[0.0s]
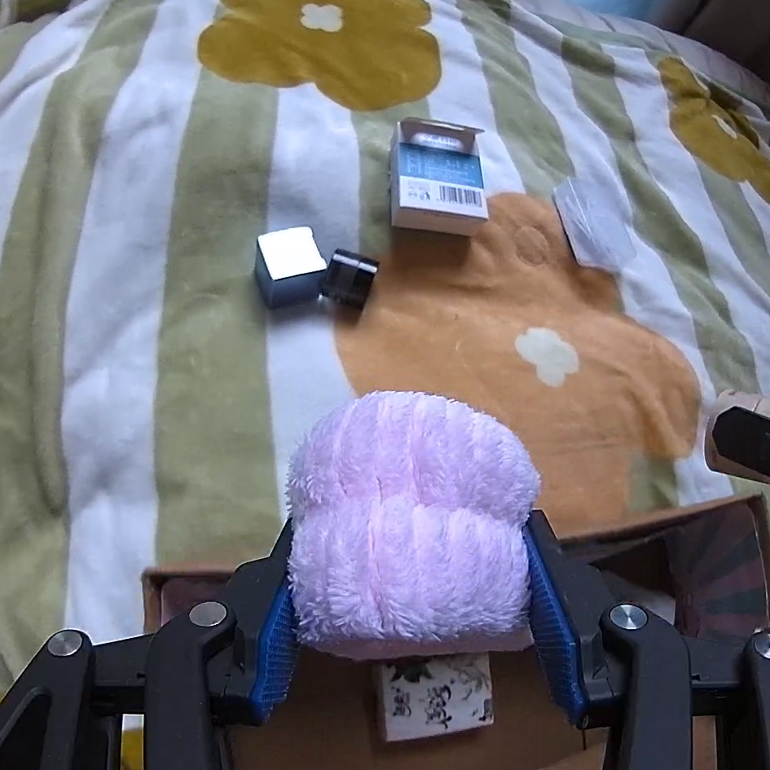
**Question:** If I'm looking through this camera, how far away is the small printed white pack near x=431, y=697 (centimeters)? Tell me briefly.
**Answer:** Maybe 23.1 centimeters.

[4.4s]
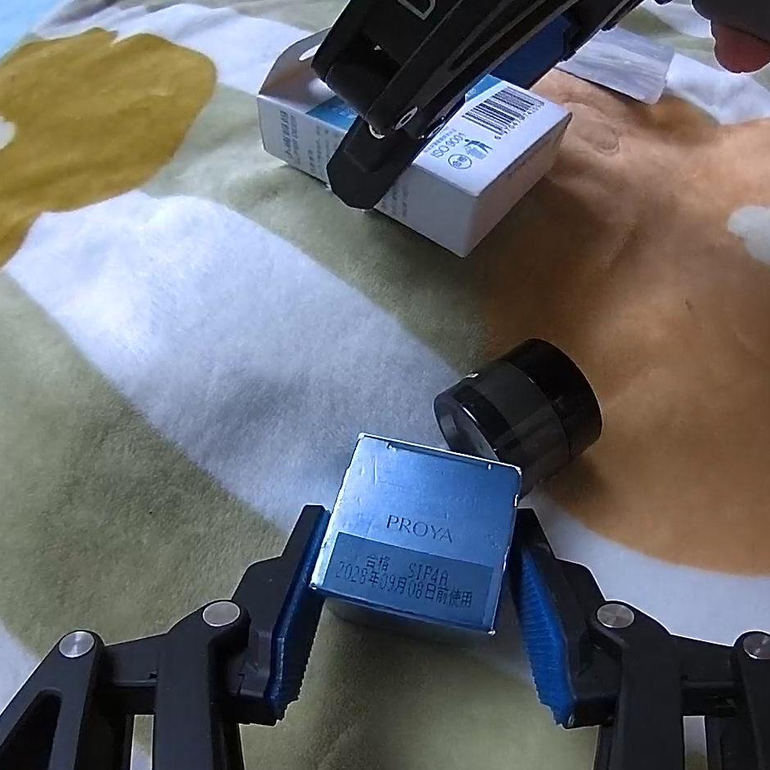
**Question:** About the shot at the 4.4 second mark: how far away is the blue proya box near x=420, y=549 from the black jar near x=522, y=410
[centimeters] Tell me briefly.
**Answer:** That's roughly 4.2 centimeters.

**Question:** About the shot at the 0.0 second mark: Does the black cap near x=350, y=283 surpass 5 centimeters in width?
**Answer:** no

